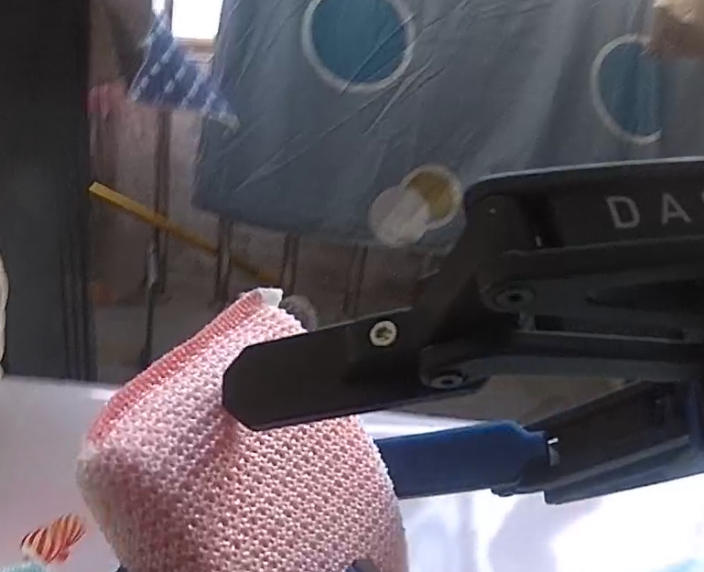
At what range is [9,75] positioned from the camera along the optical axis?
1.755 ft

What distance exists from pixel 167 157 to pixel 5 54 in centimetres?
91.8

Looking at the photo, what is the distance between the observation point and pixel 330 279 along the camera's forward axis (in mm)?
1558

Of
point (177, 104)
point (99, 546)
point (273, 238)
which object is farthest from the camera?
point (273, 238)

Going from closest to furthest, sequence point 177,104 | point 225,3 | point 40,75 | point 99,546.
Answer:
point 99,546 → point 40,75 → point 177,104 → point 225,3

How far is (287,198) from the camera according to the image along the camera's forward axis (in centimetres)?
138.6

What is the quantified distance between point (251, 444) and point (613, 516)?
16.55 inches

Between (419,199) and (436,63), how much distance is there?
28.3cm

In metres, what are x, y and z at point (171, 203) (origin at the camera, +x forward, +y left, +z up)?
(1.466, 0.390, 0.188)

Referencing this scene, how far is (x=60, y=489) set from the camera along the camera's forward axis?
40.8 centimetres

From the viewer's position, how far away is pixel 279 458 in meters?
0.131

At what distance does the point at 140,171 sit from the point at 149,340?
39.8cm

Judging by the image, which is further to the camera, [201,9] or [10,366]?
[201,9]

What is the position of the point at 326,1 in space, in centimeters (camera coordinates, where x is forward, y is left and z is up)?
(123.4, 3.2, 54.9)

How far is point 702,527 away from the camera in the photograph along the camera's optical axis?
1.521 ft

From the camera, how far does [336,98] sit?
1309 mm

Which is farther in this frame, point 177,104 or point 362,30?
point 362,30

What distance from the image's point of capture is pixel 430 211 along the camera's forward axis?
1403 millimetres

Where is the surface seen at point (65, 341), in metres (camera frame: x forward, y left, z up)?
(0.768, 0.342, -0.060)

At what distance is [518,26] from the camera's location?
4.093ft

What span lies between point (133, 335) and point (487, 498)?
0.997 metres

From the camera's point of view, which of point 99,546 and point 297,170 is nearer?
point 99,546

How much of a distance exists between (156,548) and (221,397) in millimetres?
31
